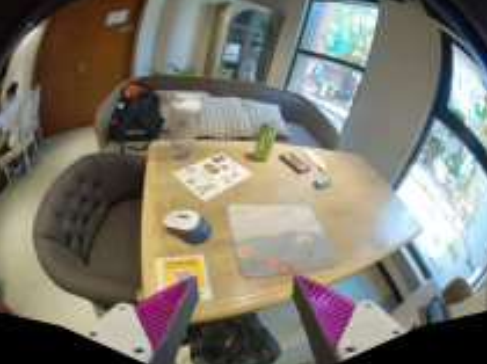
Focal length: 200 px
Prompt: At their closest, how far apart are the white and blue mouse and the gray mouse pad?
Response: 59 millimeters

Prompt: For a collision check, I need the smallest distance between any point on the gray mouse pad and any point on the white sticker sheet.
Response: 53 millimeters

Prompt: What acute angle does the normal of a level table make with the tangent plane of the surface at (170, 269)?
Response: 89°

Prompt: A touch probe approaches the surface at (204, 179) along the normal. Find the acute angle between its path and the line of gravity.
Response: 1°

